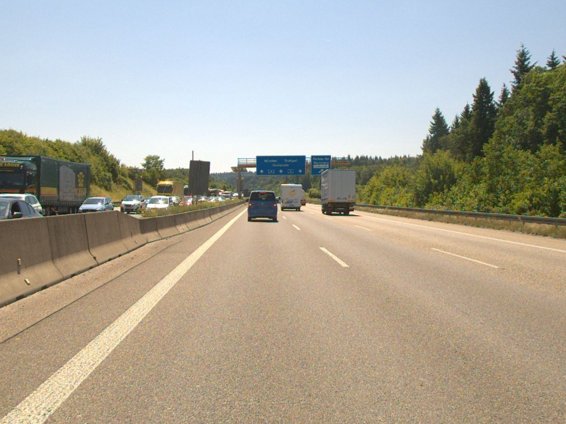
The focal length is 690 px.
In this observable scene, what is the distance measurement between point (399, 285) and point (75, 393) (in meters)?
7.90

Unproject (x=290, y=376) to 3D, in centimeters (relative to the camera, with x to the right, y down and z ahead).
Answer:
(7, 135, 598)

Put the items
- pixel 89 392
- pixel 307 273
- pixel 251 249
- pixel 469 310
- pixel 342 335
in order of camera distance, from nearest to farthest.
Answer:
pixel 89 392 → pixel 342 335 → pixel 469 310 → pixel 307 273 → pixel 251 249

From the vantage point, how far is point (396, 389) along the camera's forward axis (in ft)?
18.6

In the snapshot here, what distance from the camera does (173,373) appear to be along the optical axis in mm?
6050

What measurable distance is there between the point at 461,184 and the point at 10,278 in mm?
53180

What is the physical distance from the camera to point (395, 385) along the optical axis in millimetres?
5765

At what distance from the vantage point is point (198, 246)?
21.6 meters

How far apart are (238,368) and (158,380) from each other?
0.75 metres

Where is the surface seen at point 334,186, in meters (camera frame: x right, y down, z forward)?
(4.60, -2.17, 61.32)

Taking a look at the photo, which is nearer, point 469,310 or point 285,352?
point 285,352

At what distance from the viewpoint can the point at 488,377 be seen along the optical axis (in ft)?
19.8

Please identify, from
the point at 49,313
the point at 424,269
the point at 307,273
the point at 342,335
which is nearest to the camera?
the point at 342,335

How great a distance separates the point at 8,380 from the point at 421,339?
4277 mm

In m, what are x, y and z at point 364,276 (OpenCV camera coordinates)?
(1.60, 1.23, 13.68)

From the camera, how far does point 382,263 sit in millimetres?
16486

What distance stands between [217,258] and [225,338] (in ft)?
32.5

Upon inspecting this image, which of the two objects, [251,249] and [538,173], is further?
[538,173]

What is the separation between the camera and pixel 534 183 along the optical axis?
146 ft

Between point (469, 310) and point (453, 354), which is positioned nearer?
point (453, 354)

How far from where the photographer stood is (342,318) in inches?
352

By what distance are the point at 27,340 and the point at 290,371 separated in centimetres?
302

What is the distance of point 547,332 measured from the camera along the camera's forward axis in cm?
815
